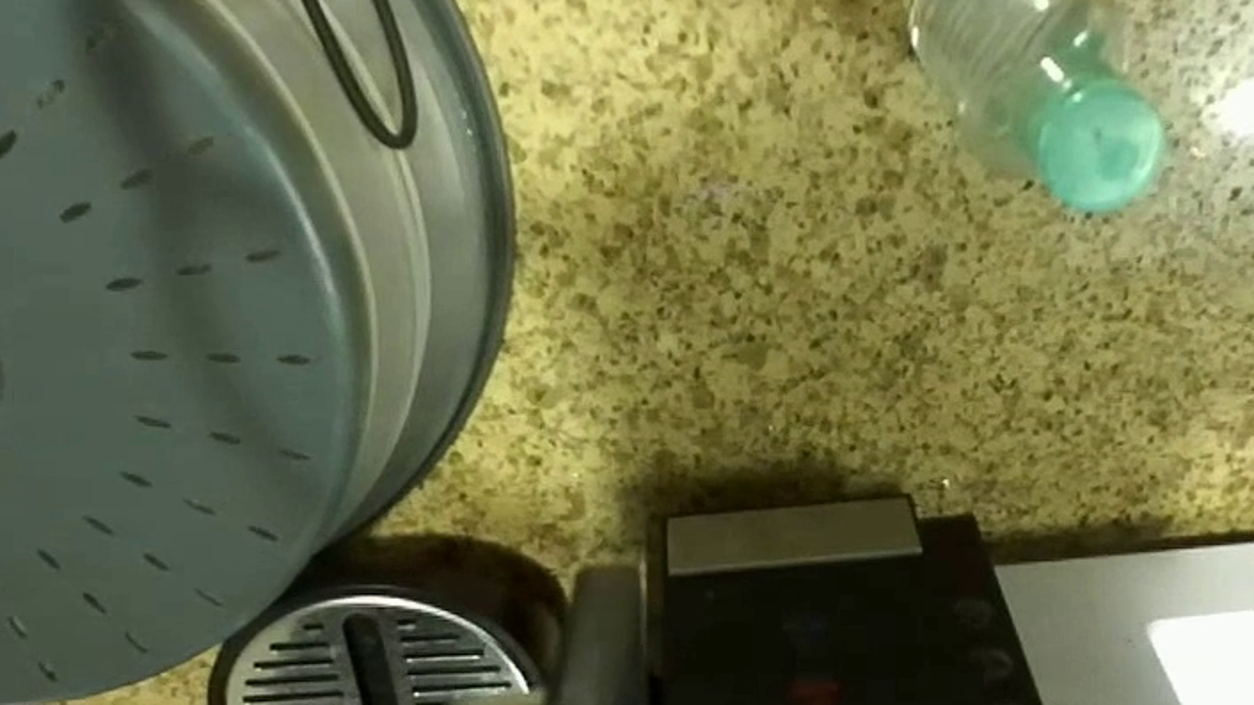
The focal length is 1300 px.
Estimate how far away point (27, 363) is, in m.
0.274
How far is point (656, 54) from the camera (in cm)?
32.9
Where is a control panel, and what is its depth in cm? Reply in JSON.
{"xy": [842, 666], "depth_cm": 32.6}
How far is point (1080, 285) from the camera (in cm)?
37.5
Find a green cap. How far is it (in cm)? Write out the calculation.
Pixel: (1102, 148)
Endpoints: (1048, 97), (1143, 192)
Apparent size = sqrt((1143 - 1048)**2 + (192 - 97)**2) = 134 px
Actual size ~ 2.5 cm
Distance from the camera = focal length * actual size / apparent size = 1300 * 2.5 / 134 = 24.3 cm
